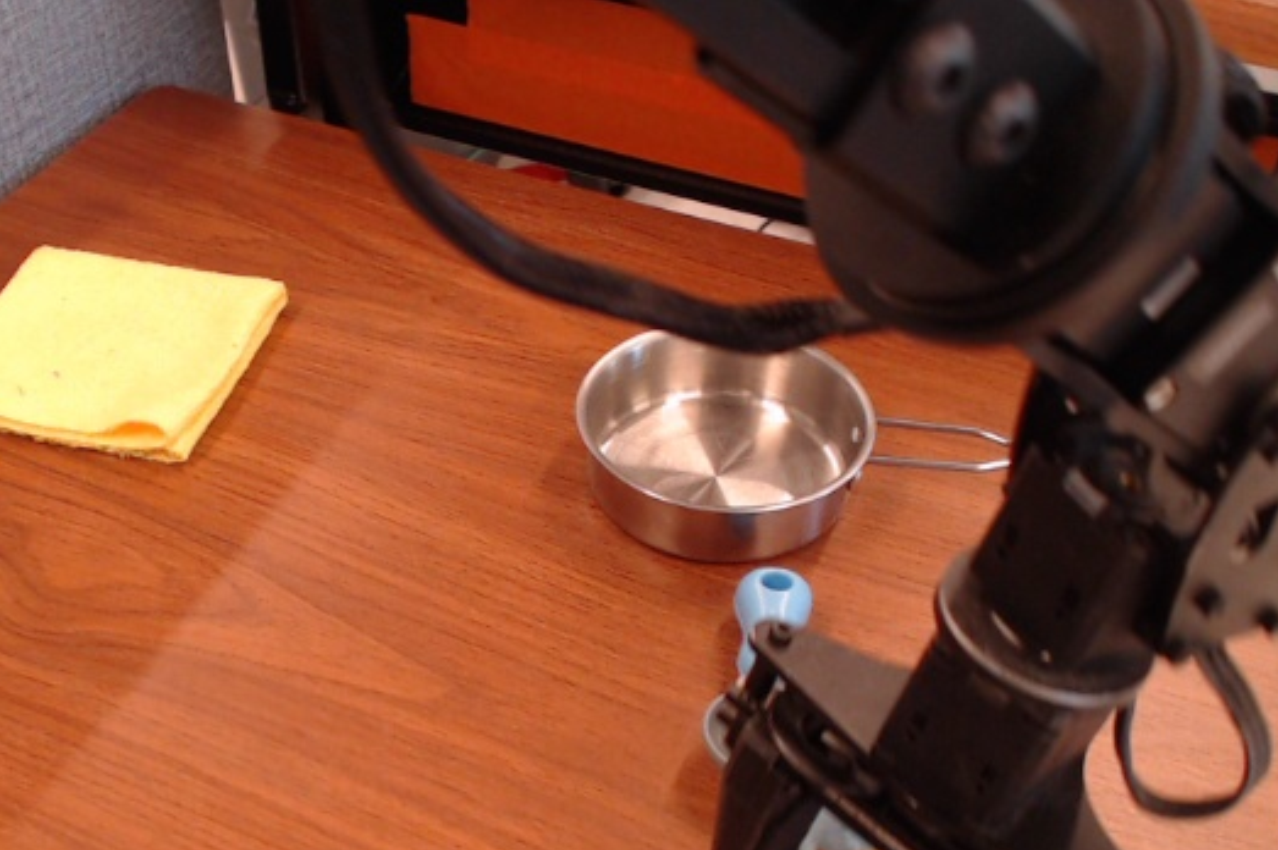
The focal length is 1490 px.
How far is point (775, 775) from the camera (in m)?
0.320
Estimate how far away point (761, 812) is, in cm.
32.8
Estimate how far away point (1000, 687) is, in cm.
26.2
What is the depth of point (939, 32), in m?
0.140
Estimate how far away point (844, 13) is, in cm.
13.6
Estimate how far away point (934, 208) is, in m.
0.154
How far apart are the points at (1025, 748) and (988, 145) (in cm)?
15.1
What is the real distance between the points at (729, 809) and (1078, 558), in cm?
11.3
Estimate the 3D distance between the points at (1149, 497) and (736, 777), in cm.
11.6
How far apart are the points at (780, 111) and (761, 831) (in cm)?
21.0
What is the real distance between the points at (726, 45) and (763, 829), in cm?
21.3
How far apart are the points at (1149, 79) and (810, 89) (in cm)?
4.3
